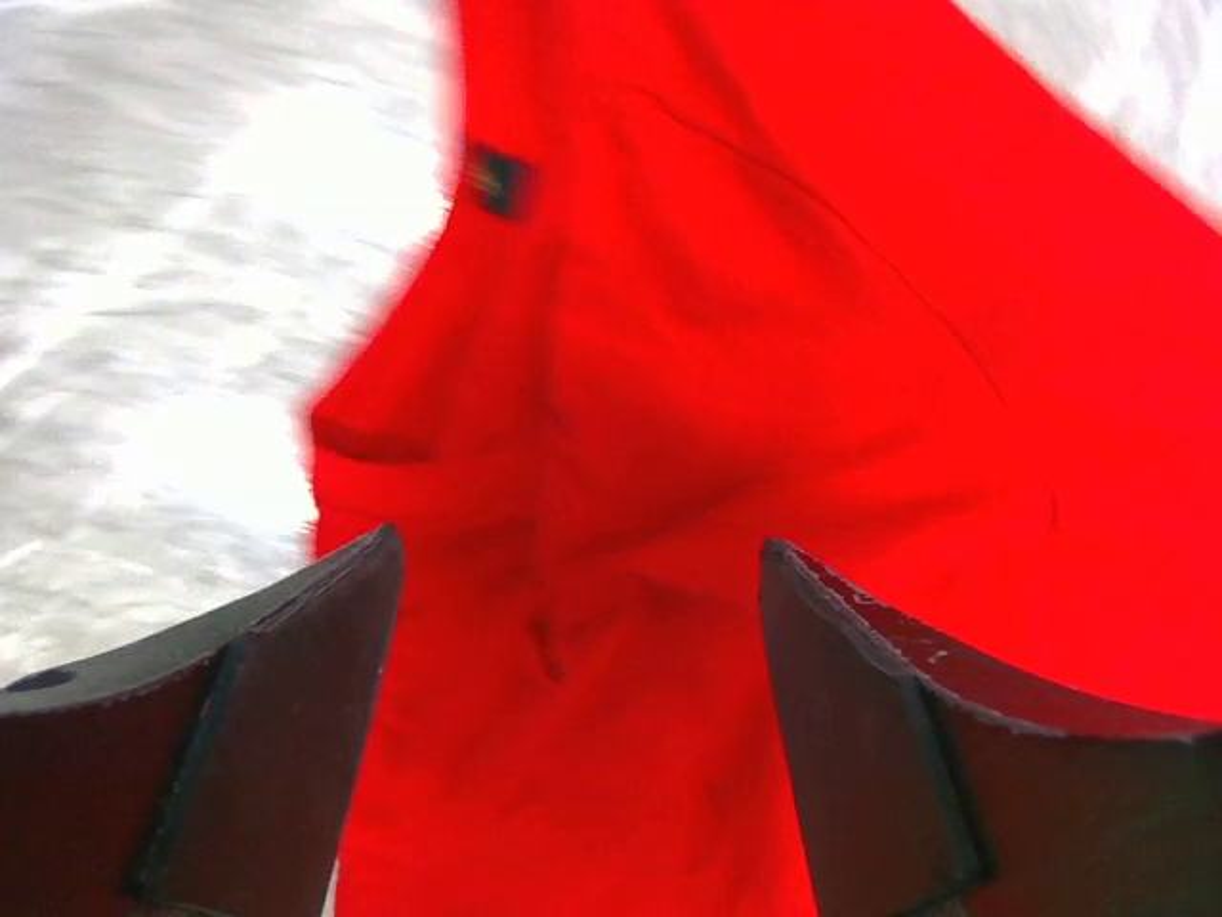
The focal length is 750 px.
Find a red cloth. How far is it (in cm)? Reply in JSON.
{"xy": [829, 291], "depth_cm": 22.7}
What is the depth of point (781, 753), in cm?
25.3
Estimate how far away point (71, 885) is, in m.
0.064
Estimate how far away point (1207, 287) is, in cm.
25.2
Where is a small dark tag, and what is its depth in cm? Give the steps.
Pixel: (499, 176)
Opposite edges: (468, 170), (526, 195)
Apparent span = sqrt((526 - 468)^2 + (195 - 170)^2) = 63 px
True span: about 1.7 cm
Distance from the camera = focal length * true span / apparent span = 750 * 1.7 / 63 = 20.2 cm
